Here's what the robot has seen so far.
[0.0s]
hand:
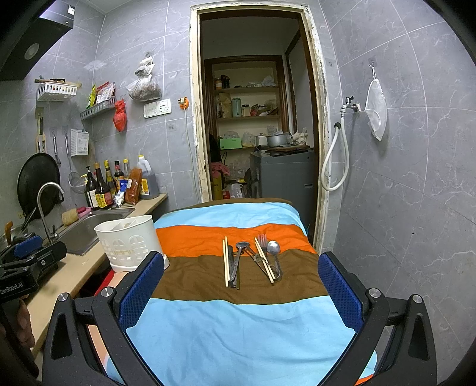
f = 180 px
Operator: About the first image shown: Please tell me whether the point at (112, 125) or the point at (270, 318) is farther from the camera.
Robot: the point at (112, 125)
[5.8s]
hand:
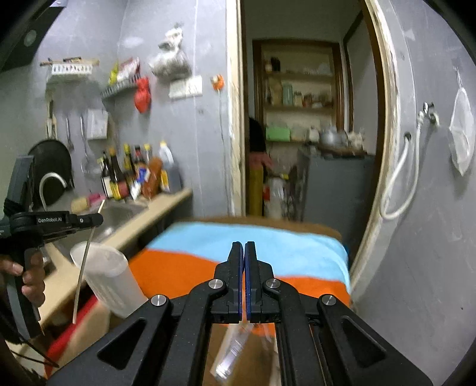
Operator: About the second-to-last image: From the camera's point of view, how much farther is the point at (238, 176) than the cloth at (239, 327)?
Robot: approx. 1963 millimetres
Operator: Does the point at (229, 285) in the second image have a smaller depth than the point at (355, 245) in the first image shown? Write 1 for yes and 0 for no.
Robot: 1
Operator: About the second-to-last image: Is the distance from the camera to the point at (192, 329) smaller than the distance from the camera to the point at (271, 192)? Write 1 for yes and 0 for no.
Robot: 1
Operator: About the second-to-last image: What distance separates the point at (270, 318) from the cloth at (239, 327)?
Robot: approx. 54 millimetres
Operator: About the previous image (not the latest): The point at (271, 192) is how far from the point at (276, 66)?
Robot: approx. 1641 millimetres
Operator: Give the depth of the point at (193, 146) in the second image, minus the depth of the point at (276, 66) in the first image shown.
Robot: -967 millimetres
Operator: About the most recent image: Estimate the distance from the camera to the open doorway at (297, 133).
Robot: approx. 1818 millimetres
